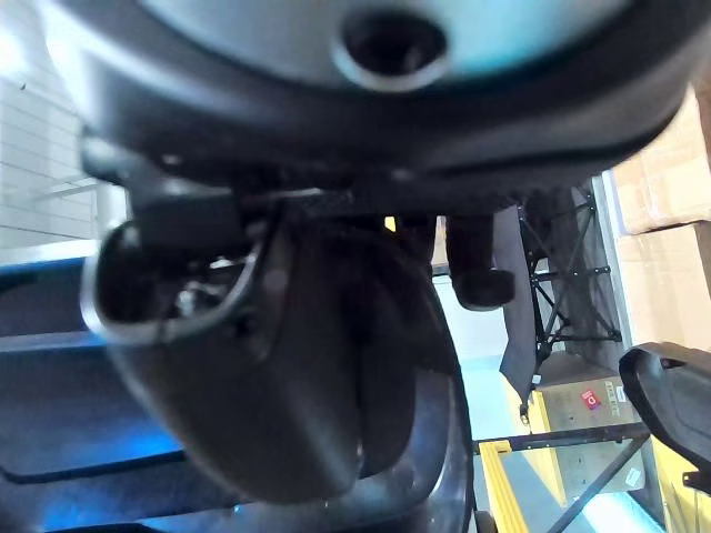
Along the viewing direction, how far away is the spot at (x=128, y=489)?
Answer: 8.1 centimeters
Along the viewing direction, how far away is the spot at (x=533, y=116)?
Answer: 5.2 centimeters
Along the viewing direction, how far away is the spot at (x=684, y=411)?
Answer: 39.4 centimeters
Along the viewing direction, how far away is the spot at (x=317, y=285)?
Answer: 6.9 centimeters
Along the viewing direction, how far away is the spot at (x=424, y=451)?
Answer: 9.1 centimeters
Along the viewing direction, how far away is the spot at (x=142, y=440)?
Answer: 7.8 centimeters
